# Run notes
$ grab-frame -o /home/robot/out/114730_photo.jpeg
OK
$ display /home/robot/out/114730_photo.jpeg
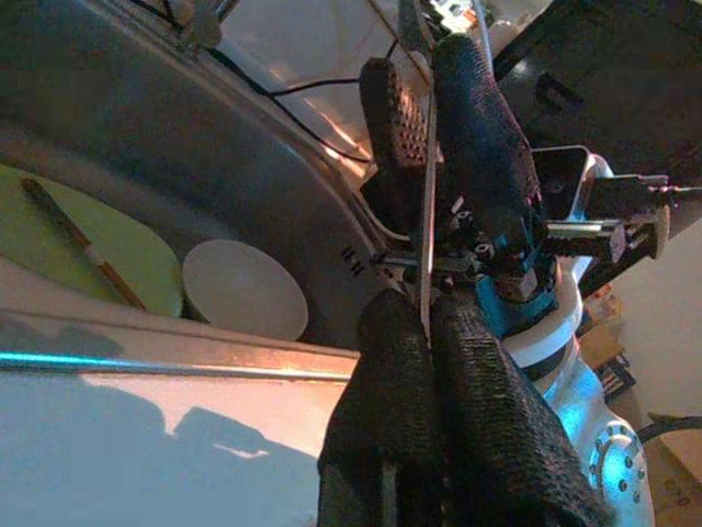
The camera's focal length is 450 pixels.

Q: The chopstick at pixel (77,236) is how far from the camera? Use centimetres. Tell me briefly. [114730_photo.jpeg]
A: About 40.6 centimetres from the camera.
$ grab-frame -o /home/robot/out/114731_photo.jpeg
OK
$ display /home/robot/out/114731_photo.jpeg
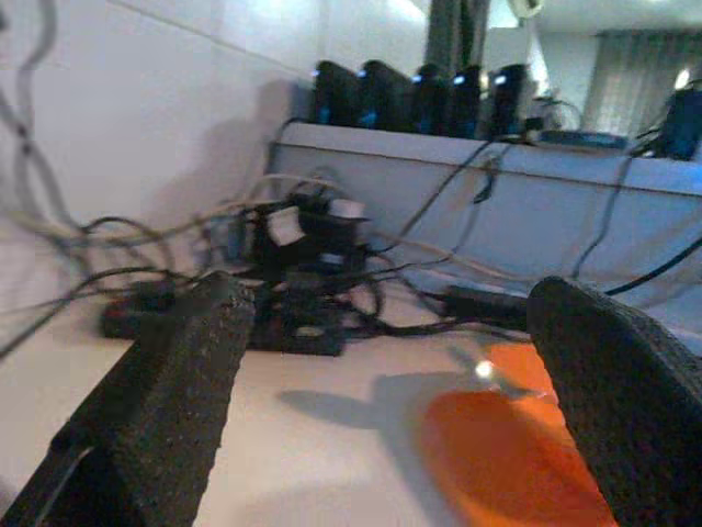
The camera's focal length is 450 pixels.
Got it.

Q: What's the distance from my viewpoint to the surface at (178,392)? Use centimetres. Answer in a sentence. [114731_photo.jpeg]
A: It's roughly 6.6 centimetres from the lens.
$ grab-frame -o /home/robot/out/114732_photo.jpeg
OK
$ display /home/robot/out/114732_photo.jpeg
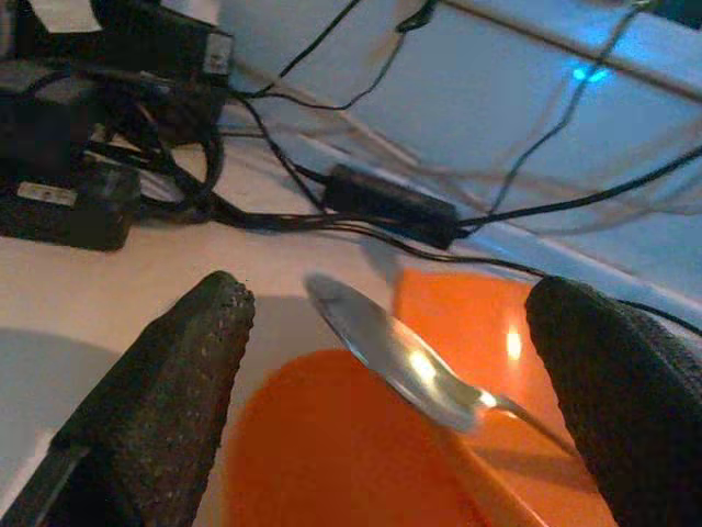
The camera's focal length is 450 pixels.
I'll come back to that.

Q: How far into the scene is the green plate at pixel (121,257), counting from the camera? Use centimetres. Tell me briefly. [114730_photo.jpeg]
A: Approximately 43.9 centimetres.
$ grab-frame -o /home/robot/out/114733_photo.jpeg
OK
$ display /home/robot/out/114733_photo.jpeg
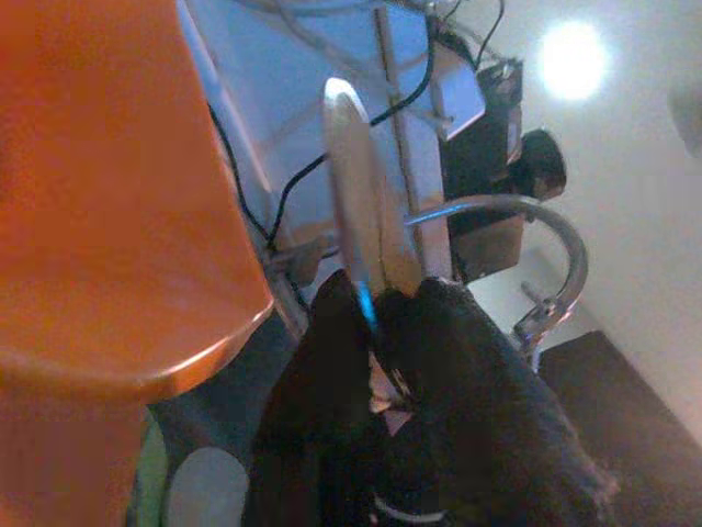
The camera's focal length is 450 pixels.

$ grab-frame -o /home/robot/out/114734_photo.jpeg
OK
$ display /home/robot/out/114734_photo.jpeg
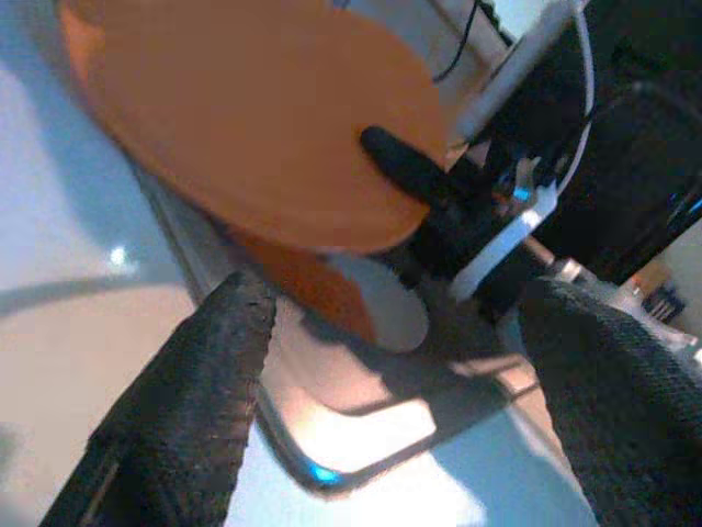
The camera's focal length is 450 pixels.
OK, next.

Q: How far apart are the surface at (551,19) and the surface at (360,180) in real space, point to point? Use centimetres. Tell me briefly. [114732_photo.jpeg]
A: Just about 20.5 centimetres.
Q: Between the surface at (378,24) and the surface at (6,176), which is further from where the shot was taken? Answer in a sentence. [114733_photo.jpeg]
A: That would be the surface at (378,24).
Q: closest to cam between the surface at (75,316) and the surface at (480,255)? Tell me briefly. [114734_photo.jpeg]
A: The surface at (75,316), I think.
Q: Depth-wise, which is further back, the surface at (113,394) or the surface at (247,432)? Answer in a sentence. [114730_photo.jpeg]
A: That would be the surface at (247,432).
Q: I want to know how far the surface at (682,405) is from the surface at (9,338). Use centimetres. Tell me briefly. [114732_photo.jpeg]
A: Around 21.7 centimetres, point to point.
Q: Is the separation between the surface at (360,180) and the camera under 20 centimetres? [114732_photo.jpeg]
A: no
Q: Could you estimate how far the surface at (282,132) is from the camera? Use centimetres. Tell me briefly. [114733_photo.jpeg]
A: 45.7 centimetres from the camera.
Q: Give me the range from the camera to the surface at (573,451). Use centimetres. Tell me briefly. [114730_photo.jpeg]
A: 6.2 centimetres, roughly.
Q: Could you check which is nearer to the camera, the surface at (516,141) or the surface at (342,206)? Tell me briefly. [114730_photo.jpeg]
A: Closer: the surface at (516,141)
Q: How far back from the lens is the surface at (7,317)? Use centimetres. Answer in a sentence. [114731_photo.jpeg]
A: The camera is 44.9 centimetres from the surface at (7,317).
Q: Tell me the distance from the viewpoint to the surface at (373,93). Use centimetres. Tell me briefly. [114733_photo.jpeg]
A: 43.9 centimetres from the camera.
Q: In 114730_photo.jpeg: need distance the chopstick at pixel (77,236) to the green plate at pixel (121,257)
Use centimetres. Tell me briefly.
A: Roughly 4.5 centimetres in a straight line.
